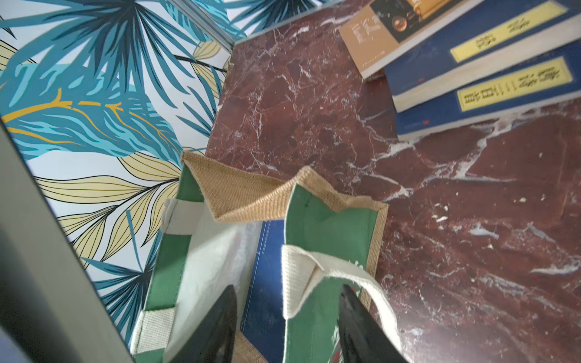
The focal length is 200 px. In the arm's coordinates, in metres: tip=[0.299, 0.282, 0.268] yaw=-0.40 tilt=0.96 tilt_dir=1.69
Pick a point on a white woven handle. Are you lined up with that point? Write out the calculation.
White woven handle: at (307, 267)
Spot straight below the gripper: (389, 267)
Error right in the picture ≈ -0.008 m
Error up in the picture ≈ 0.009 m
Picture right, in the arm's axes = (cos(yaw), sin(yaw)) = (cos(-0.40), sin(-0.40)) = (0.921, -0.389)
Picture up, in the arm's axes = (-sin(yaw), cos(yaw)) = (0.389, 0.921)
Move = error right × picture right + error up × picture up = -0.008 × (0.921, -0.389) + 0.009 × (0.389, 0.921) = (-0.004, 0.011) m
Goal = tip + move = (0.299, 0.282) + (-0.004, 0.011) = (0.295, 0.293) m
Distance to move = √((-0.004)² + 0.011²) = 0.012 m
Lined up (within 0.02 m)? 0.012 < 0.02, so yes
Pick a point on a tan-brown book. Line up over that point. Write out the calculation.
Tan-brown book: at (390, 25)
Spot straight below the gripper: (389, 267)
Error right in the picture ≈ 0.058 m
Error up in the picture ≈ 0.357 m
Picture right, in the arm's axes = (cos(yaw), sin(yaw)) = (cos(-0.40), sin(-0.40)) = (0.921, -0.389)
Picture up, in the arm's axes = (-sin(yaw), cos(yaw)) = (0.389, 0.921)
Move = error right × picture right + error up × picture up = 0.058 × (0.921, -0.389) + 0.357 × (0.389, 0.921) = (0.192, 0.306) m
Goal = tip + move = (0.299, 0.282) + (0.192, 0.306) = (0.491, 0.588) m
Distance to move = √(0.192² + 0.306²) = 0.361 m
Lined up before moving (within 0.02 m)? 0.361 ≥ 0.02, so no
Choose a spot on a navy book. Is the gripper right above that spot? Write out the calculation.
Navy book: at (505, 32)
Spot straight below the gripper: (389, 267)
Error right in the picture ≈ 0.169 m
Error up in the picture ≈ 0.252 m
Picture right, in the arm's axes = (cos(yaw), sin(yaw)) = (cos(-0.40), sin(-0.40)) = (0.921, -0.389)
Picture up, in the arm's axes = (-sin(yaw), cos(yaw)) = (0.389, 0.921)
Move = error right × picture right + error up × picture up = 0.169 × (0.921, -0.389) + 0.252 × (0.389, 0.921) = (0.254, 0.166) m
Goal = tip + move = (0.299, 0.282) + (0.254, 0.166) = (0.553, 0.448) m
Distance to move = √(0.254² + 0.166²) = 0.303 m
Lined up (within 0.02 m)? 0.303 ≥ 0.02, so no
